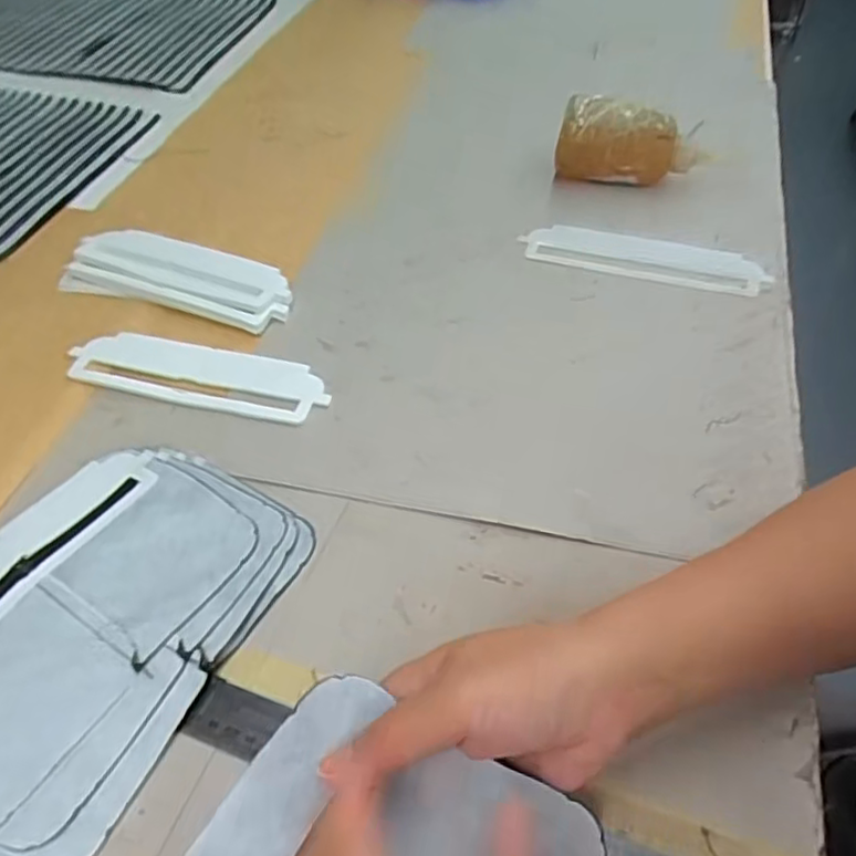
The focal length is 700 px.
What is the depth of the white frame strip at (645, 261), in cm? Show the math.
Edges: (519, 237), (774, 281)
Physical size ≈ 21.0 cm
Size in the image = sqrt((774 - 519)^2 + (281 - 237)^2) = 259 px
Depth = focal length * physical size / size in the image = 700 * 21.0 / 259 = 56.8 cm
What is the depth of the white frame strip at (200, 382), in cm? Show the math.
Edges: (68, 352), (330, 401)
Physical size ≈ 18.7 cm
Size in the image = sqrt((330 - 68)^2 + (401 - 352)^2) = 267 px
Depth = focal length * physical size / size in the image = 700 * 18.7 / 267 = 49.0 cm
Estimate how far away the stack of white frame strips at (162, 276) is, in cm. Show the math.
Edges: (72, 254), (291, 303)
Physical size ≈ 17.8 cm
Size in the image = sqrt((291 - 72)^2 + (303 - 254)^2) = 224 px
Depth = focal length * physical size / size in the image = 700 * 17.8 / 224 = 55.6 cm
